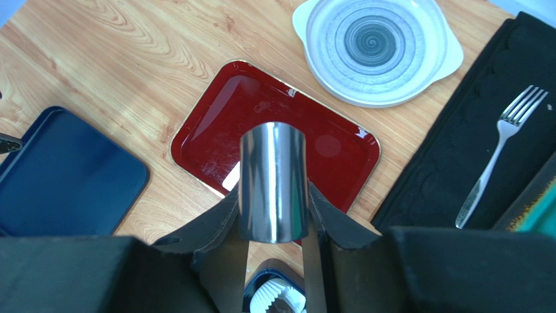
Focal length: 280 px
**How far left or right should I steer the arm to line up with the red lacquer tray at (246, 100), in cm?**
Left: 3.9 centimeters

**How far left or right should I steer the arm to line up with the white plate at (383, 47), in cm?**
Right: 14.7 centimeters

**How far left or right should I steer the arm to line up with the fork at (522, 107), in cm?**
Right: 31.6 centimeters

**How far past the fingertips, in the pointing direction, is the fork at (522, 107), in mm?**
191 millimeters

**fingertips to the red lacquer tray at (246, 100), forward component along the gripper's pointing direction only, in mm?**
219 millimeters

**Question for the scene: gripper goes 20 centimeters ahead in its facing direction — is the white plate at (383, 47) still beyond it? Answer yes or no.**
Yes

